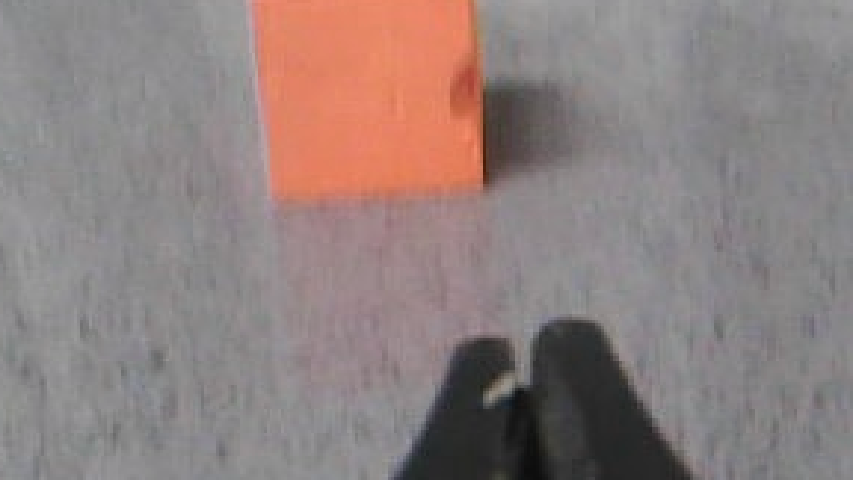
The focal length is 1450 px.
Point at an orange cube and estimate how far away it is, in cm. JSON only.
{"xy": [362, 16], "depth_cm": 39.3}
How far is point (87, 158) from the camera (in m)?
0.45
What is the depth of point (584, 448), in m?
0.09
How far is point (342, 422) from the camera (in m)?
0.30
